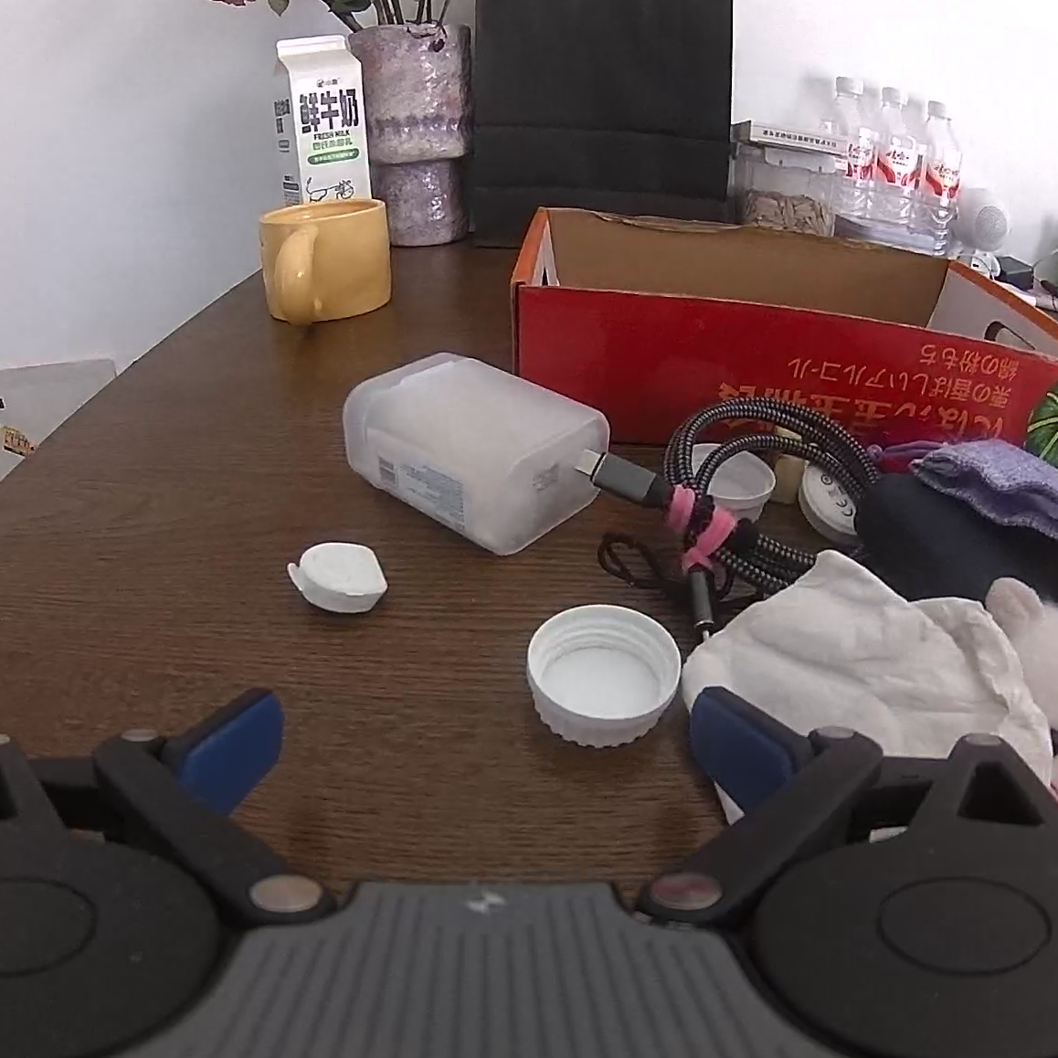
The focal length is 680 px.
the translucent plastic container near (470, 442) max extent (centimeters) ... 10
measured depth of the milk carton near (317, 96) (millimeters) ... 524
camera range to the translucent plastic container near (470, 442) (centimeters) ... 23
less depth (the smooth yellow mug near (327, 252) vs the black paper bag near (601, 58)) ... smooth yellow mug
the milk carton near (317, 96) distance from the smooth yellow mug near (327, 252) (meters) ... 0.24
